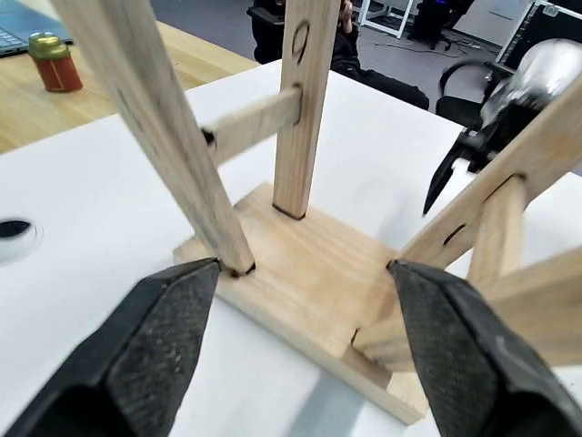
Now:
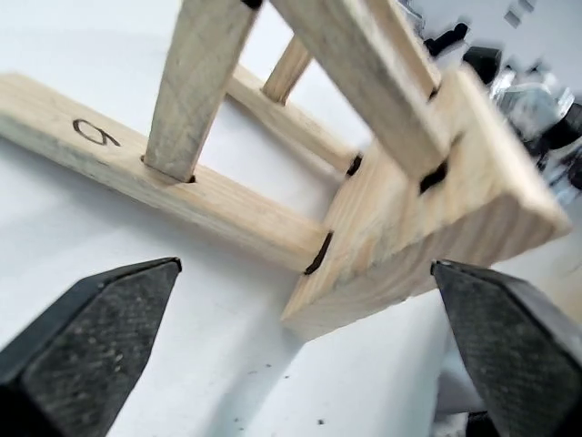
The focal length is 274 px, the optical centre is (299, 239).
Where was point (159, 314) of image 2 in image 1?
on the gripper
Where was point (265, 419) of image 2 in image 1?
out of view
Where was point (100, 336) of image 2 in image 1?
on the gripper
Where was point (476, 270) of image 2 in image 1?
on the gripper
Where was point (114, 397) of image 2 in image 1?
on the gripper
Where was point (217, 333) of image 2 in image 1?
out of view
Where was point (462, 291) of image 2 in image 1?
on the gripper
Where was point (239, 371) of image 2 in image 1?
out of view
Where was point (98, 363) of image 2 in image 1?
on the gripper
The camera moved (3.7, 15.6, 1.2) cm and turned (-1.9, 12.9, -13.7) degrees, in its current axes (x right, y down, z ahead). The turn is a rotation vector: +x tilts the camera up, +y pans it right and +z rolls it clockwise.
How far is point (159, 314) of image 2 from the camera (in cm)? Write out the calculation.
In image 1: it moves with the camera, so can't triangulate
Depth by eye ≈ 8.5 cm
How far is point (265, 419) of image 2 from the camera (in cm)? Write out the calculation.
In image 1: out of view, so can't triangulate
Depth by eye ≈ 13.8 cm
